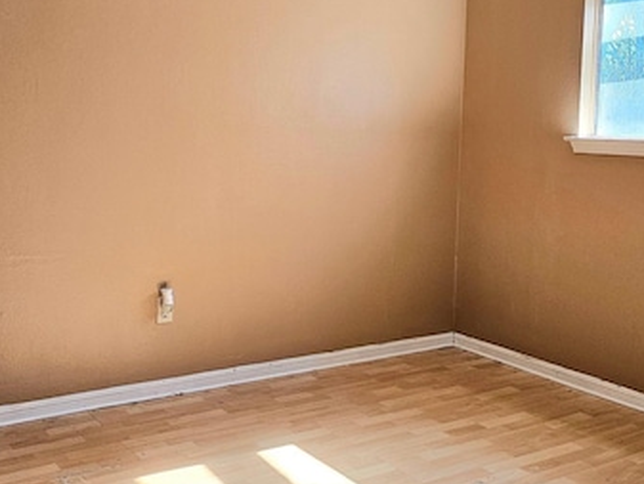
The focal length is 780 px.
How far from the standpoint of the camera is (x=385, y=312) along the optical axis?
391cm

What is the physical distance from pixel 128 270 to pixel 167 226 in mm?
234

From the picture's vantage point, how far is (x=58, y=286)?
2973 millimetres

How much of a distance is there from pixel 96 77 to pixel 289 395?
59.9 inches

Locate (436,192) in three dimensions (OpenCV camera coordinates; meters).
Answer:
(0.59, -0.26, 4.02)

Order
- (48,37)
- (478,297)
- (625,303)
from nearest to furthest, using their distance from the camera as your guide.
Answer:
(48,37) → (625,303) → (478,297)

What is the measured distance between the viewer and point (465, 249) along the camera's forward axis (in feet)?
13.4

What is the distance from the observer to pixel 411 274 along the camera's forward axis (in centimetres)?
398

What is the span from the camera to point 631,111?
332 cm

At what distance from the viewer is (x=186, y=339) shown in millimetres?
3317

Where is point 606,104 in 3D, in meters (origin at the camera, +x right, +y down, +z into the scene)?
(1.26, -0.61, 3.41)

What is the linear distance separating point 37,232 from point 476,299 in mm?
2217

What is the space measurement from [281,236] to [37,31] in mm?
1354

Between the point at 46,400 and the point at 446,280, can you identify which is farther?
the point at 446,280

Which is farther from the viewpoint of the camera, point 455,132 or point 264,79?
point 455,132

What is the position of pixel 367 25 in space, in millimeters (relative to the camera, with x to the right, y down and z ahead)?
(220, -1036, 3640)

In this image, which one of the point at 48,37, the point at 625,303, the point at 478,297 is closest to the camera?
the point at 48,37

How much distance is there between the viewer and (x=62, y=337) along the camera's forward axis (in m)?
3.02

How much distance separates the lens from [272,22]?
3.35 meters

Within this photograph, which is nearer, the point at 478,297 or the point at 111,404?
the point at 111,404

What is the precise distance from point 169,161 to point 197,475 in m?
1.24

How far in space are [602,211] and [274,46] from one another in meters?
1.61

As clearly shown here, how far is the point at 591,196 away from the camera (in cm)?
344
